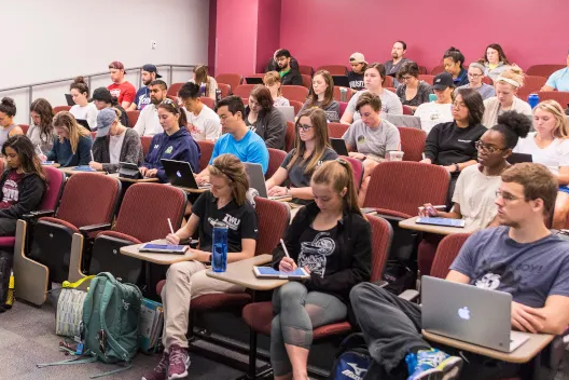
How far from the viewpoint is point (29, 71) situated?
383 inches

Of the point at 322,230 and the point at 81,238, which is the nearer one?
the point at 322,230

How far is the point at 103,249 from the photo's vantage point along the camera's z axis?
409 centimetres

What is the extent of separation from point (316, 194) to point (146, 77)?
6.50 metres

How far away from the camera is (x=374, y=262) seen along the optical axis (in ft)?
11.3

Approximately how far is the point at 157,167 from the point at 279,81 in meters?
3.79

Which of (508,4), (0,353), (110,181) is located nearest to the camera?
(0,353)

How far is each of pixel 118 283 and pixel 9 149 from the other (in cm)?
152

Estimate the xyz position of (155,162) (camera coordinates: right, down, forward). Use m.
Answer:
(-1.01, -0.22, 5.56)

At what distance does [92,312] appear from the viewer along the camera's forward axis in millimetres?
3732

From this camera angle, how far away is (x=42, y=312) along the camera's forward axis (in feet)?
14.8

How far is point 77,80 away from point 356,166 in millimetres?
4479

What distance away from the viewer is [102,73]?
10.9m

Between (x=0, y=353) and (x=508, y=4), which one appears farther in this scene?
(x=508, y=4)

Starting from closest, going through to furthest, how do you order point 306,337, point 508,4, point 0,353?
point 306,337 < point 0,353 < point 508,4

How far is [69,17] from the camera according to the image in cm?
1025

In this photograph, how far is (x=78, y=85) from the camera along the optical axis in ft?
25.7

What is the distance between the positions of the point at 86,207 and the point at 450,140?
250 centimetres

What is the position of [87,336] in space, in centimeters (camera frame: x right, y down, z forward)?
(-105, 78, 375)

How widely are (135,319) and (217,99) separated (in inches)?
239

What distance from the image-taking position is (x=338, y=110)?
7642 millimetres

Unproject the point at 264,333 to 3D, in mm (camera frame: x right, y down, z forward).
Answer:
(-94, 650, 3293)

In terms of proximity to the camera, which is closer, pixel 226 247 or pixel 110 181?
pixel 226 247
